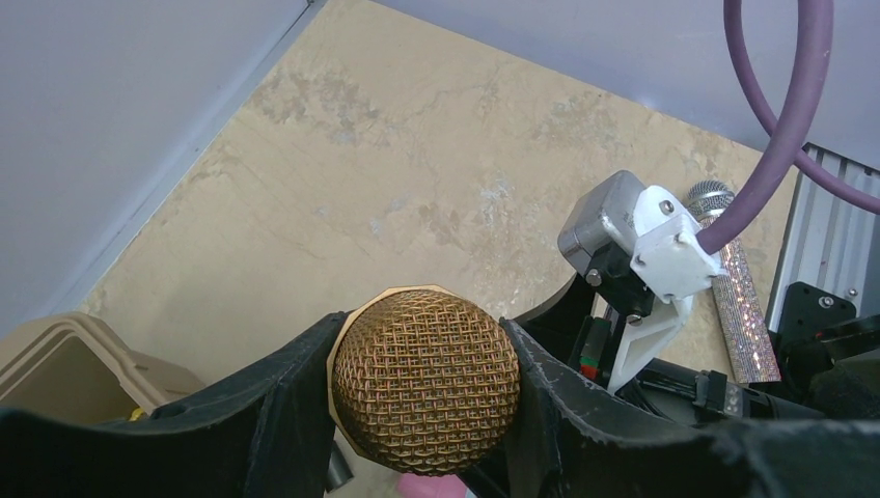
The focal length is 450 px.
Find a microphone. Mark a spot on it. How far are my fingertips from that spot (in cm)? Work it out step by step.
Where the fingertips would meet: at (422, 326), depth ≈ 14.8 cm
Microphone: at (422, 365), depth ≈ 10.5 cm
Ahead = object depth - fingertip depth = 10.5 - 14.8 = -4.3 cm
Right of the fingertips ≈ 0.2 cm
Down from the fingertips ≈ 0.2 cm
Straight-line distance = √(ahead² + right² + down²) = √((-4.3)² + 0.2² + 0.2²) = 4.3 cm
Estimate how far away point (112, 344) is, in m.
0.31
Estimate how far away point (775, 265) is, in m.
0.53
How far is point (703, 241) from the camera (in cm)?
14.5
